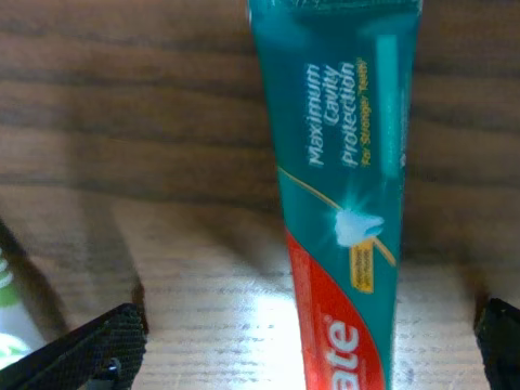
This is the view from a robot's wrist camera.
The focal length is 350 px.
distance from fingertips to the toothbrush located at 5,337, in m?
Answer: About 0.071 m from the toothbrush located at 5,337.
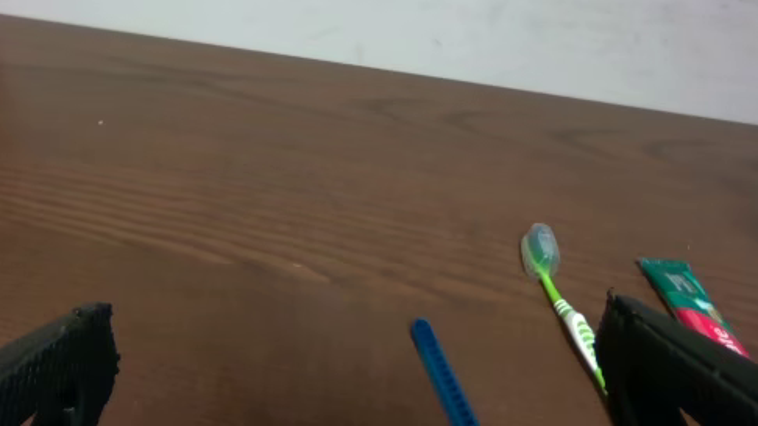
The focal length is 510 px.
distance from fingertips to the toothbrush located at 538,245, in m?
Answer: About 0.282 m from the toothbrush located at 538,245.
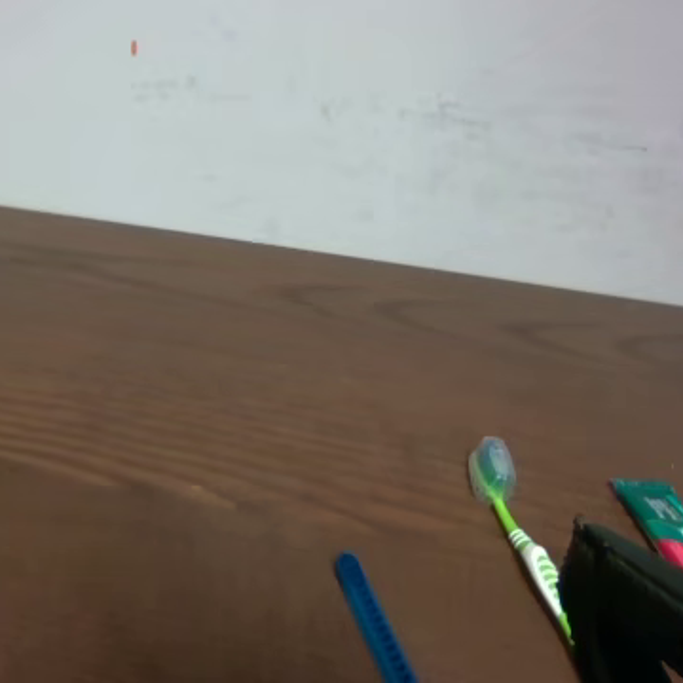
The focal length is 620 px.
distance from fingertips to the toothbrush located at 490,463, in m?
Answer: About 0.282 m from the toothbrush located at 490,463.
